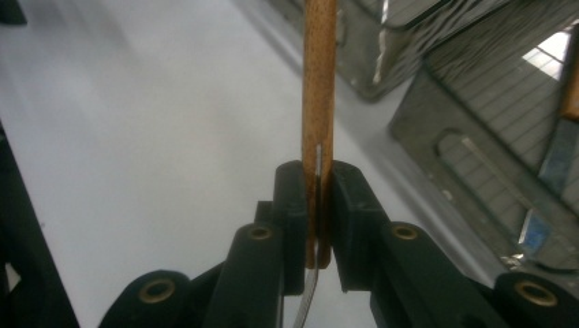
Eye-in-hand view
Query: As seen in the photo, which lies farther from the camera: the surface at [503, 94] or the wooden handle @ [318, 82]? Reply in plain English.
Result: The surface at [503, 94] is more distant.
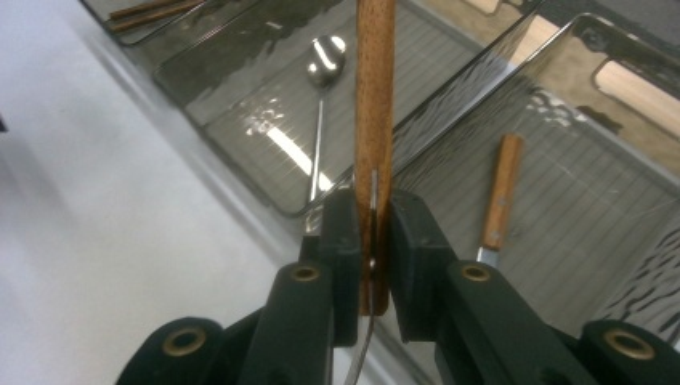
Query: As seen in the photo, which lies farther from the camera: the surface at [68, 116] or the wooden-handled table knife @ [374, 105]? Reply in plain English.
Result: The surface at [68, 116] is more distant.
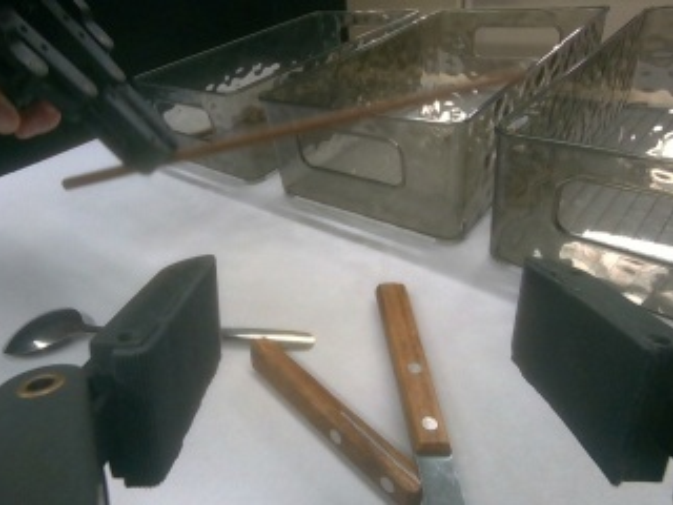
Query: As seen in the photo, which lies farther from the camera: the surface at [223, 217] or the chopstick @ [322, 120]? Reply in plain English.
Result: The surface at [223, 217] is more distant.
